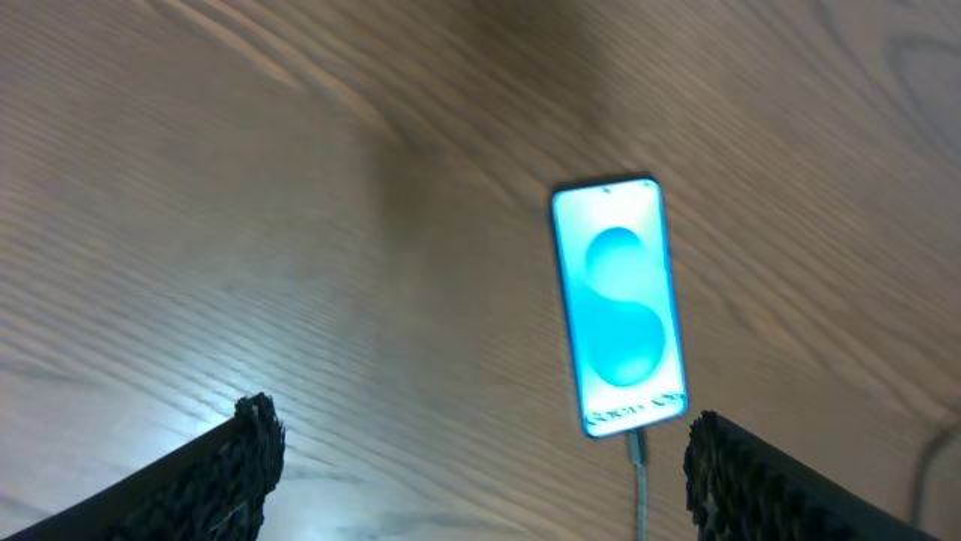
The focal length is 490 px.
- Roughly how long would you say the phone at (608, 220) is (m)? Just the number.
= 0.158
